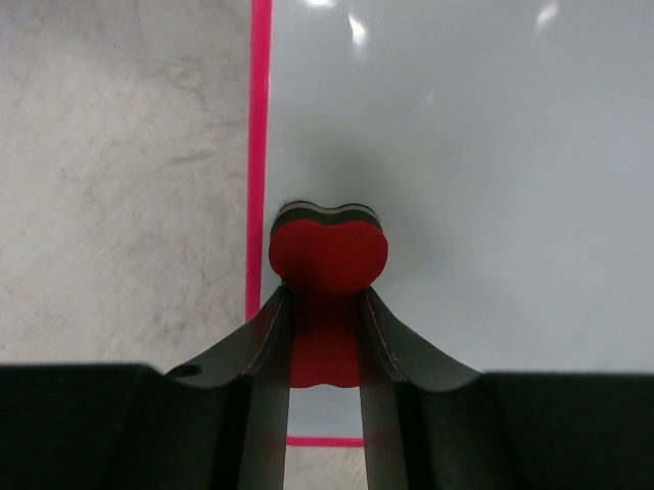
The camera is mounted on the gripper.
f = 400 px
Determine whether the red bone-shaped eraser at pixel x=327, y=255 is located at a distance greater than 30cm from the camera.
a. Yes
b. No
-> b. No
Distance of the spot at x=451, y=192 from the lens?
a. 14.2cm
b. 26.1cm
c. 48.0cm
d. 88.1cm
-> a. 14.2cm
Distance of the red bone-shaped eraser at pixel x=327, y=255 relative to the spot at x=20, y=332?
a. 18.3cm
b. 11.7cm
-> a. 18.3cm
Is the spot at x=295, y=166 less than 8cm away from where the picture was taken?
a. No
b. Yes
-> a. No
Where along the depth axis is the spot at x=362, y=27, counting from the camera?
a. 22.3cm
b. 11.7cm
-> b. 11.7cm
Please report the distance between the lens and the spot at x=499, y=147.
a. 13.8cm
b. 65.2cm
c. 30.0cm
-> a. 13.8cm
